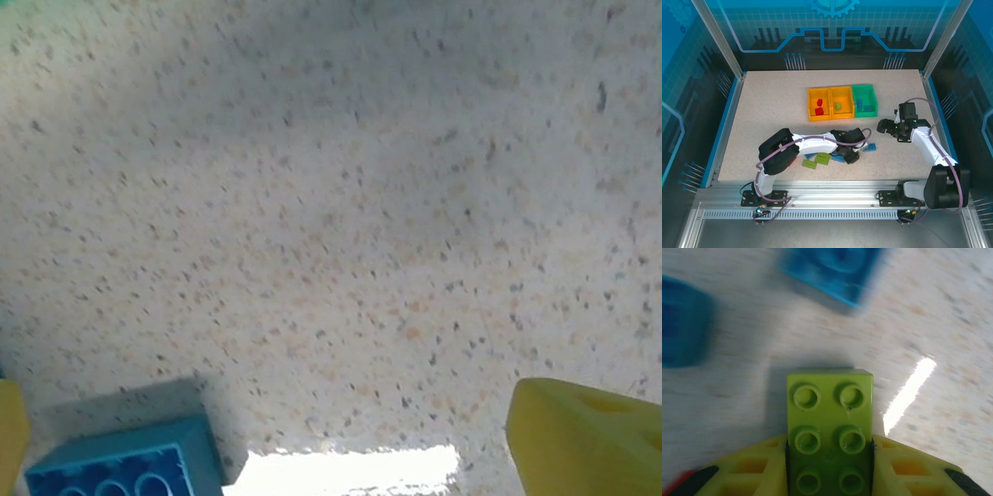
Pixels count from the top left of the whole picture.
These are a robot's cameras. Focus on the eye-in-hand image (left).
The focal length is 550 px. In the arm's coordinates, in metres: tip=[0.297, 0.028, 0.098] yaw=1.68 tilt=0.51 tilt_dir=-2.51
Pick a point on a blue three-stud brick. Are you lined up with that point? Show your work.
Blue three-stud brick: at (127, 491)
Where the gripper would land: (337, 301)
Gap right in the picture ≈ -0.068 m
Gap up in the picture ≈ -0.064 m
Picture right, in the arm's axes = (cos(yaw), sin(yaw)) = (cos(1.68), sin(1.68)) = (-0.109, 0.994)
Picture up, in the arm's axes = (-sin(yaw), cos(yaw)) = (-0.994, -0.109)
Move = gap right * picture right + gap up * picture up = -0.068 * (-0.109, 0.994) + (-0.064) * (-0.994, -0.109) = (0.071, -0.061) m
Goal = tip + move = (0.297, 0.028) + (0.071, -0.061) = (0.368, -0.033) m
Distance to move = sqrt(0.071^2 + (-0.061)^2) = 0.094 m
Lined up (within 0.02 m)? 0.094 >= 0.02, so no
